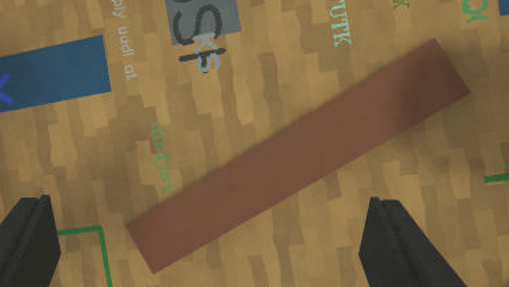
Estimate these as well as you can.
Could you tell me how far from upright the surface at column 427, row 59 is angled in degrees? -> 90 degrees.
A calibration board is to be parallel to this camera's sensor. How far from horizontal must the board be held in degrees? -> 10 degrees.
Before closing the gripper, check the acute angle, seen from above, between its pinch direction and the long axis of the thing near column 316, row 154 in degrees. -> 32 degrees.
